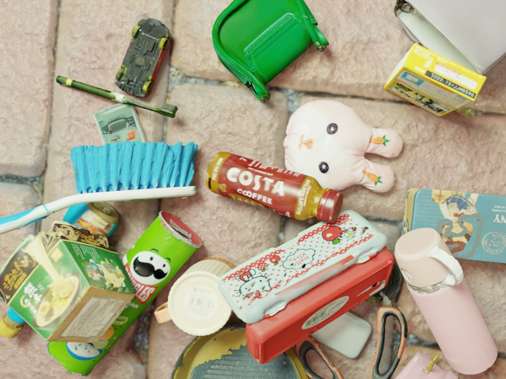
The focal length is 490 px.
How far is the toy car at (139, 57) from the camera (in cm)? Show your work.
Edges: (157, 19), (129, 93)
Actual span parallel to the image plane ≈ 10.7 cm
Span in the image = sqrt((157 - 129)^2 + (93 - 19)^2) = 79 px
Distance from the camera = focal length * actual span / span in the image = 490 * 10.7 / 79 = 66.4 cm
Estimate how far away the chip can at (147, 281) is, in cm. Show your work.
Edges: (185, 224), (61, 364)
Actual span parallel to the image plane ≈ 24.9 cm
Span in the image = sqrt((185 - 61)^2 + (364 - 224)^2) = 187 px
Distance from the camera = focal length * actual span / span in the image = 490 * 24.9 / 187 = 65.2 cm
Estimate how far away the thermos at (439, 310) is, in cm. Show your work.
Edges: (410, 230), (481, 373)
Actual span parallel to the image plane ≈ 19.2 cm
Span in the image = sqrt((481 - 410)^2 + (373 - 230)^2) = 160 px
Distance from the camera = focal length * actual span / span in the image = 490 * 19.2 / 160 = 58.8 cm
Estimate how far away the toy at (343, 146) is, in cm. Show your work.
Edges: (283, 146), (403, 146)
Actual span parallel to the image plane ≈ 15.8 cm
Span in the image = 403 - 283 = 120 px
Distance from the camera = focal length * actual span / span in the image = 490 * 15.8 / 120 = 64.5 cm
